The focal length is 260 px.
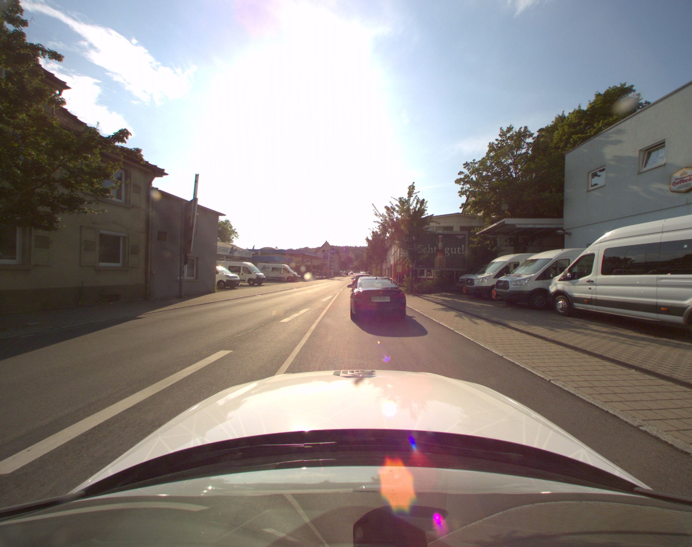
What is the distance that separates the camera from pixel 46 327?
7017 millimetres

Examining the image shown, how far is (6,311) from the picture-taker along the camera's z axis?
830 cm

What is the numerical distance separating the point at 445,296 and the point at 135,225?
16631 mm

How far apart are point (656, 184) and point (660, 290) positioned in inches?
322

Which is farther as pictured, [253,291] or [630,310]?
[253,291]

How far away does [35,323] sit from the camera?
7421mm

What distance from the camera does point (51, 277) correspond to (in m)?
9.44

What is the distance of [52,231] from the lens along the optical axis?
8.22 meters

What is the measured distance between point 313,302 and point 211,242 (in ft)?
30.8

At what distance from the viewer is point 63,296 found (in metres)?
9.72

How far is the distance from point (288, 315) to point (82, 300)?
8430 millimetres

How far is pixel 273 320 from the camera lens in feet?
27.1

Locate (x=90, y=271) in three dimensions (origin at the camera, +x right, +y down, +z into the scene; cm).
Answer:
(-1068, -2, 1062)

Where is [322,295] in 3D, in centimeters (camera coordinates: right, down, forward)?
(-193, 159, 1789)

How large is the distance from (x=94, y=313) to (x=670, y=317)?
1658 cm

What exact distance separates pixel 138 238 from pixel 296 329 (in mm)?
10922

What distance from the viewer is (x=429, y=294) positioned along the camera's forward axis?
17.0 metres

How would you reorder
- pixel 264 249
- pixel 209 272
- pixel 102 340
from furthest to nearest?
pixel 264 249, pixel 209 272, pixel 102 340

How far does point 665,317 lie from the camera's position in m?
5.78

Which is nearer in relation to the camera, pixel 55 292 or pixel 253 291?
pixel 55 292

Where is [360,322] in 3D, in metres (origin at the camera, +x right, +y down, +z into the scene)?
(0.29, 1.52, 7.84)

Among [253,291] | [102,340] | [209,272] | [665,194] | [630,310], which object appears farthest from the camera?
[253,291]

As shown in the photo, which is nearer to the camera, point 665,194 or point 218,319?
point 218,319
